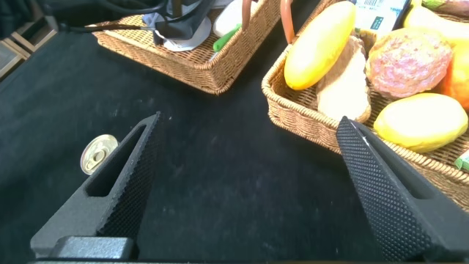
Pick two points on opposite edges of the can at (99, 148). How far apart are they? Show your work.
Real size ≈ 6.6 cm
Endpoints: (81, 168), (112, 135)
Size in pixels = sqrt((112 - 81)^2 + (168 - 135)^2) = 45 px
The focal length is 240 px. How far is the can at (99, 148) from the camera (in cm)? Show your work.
Depth = focal length * real size / size in pixels = 240 * 6.6 / 45 = 35.2 cm
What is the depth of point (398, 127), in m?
0.248
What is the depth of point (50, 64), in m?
0.581
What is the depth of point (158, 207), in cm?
33.3
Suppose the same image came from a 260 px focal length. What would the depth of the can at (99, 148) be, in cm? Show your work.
Depth = focal length * real size / size in pixels = 260 * 6.6 / 45 = 38.1 cm
